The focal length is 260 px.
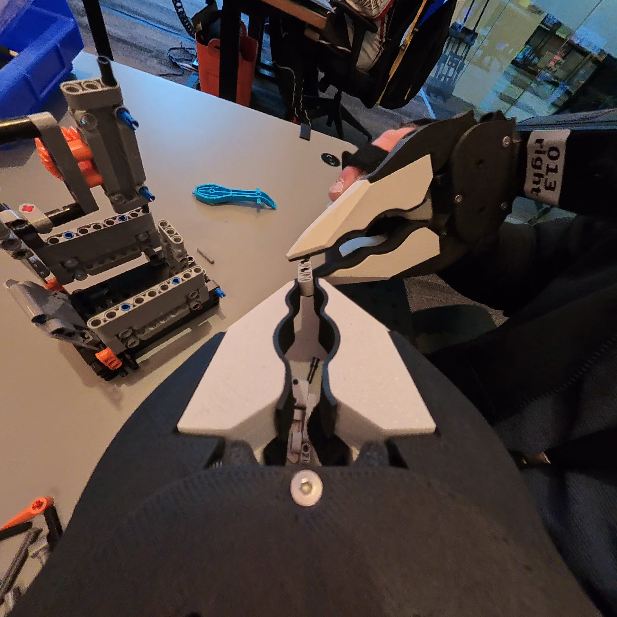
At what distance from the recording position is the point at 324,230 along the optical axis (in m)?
0.15

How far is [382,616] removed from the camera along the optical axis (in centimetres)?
3.6

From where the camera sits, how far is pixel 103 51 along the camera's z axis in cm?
102.2

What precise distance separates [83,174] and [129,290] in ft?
0.30

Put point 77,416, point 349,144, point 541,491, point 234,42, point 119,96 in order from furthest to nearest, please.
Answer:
point 234,42
point 349,144
point 541,491
point 77,416
point 119,96

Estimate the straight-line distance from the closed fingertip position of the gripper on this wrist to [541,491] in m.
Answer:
0.25

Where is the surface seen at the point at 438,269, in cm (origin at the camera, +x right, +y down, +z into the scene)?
(9.5, -2.8, 19.0)

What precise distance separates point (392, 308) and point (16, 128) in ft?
0.95

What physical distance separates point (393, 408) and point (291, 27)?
6.146 ft

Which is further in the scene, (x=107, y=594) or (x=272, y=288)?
(x=272, y=288)

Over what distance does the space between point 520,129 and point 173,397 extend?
0.775 ft

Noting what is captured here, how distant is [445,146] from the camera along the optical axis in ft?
0.50

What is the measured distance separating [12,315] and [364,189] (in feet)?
0.88

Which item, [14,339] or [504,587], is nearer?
[504,587]

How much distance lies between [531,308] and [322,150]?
383 mm

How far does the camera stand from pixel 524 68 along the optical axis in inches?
123.17

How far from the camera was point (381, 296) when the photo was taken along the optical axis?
11.55 inches

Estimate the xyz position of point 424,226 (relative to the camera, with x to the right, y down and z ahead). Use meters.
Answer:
(0.076, -0.055, 0.171)

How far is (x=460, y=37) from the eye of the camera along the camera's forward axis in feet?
9.65

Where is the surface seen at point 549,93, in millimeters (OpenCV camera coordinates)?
(2939, -2625, 3154)

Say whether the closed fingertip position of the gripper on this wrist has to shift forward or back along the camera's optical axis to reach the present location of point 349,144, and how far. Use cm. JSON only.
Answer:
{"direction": "forward", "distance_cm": 33.0}

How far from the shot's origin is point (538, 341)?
0.24m

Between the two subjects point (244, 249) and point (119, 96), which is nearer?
point (119, 96)

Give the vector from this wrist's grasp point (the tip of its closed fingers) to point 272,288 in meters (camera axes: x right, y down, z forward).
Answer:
(-0.038, -0.006, 0.126)

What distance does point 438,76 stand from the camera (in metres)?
3.17

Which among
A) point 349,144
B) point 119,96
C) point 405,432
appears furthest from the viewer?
point 349,144

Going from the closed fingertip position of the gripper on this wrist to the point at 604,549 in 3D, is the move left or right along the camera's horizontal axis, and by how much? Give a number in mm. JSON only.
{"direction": "right", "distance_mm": 197}
